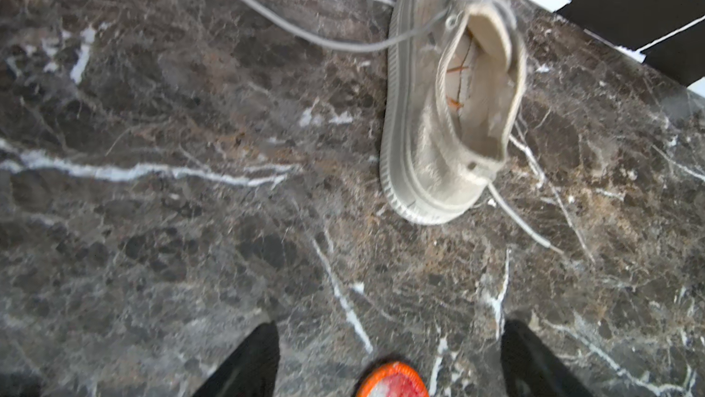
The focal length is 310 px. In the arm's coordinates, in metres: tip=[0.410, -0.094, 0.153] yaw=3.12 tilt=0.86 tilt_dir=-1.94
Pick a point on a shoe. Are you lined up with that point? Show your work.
Shoe: at (446, 58)
Spot straight below the gripper: (313, 300)
Offset right in the picture: about 0.062 m
Offset up in the picture: about 0.140 m
Picture right, in the arm's axes = (cos(yaw), sin(yaw)) = (cos(3.12), sin(3.12)) = (-1.000, 0.022)
Picture up, in the arm's axes = (-sin(yaw), cos(yaw)) = (-0.022, -1.000)
Move = offset right * picture right + offset up * picture up = 0.062 * (-1.000, 0.022) + 0.140 * (-0.022, -1.000) = (-0.065, -0.139) m
New position = tip + move = (0.410, -0.094) + (-0.065, -0.139) = (0.345, -0.233) m
Length of the move = sqrt((-0.065)^2 + (-0.139)^2) = 0.153 m
Lined up (within 0.02 m)? 0.153 >= 0.02, so no
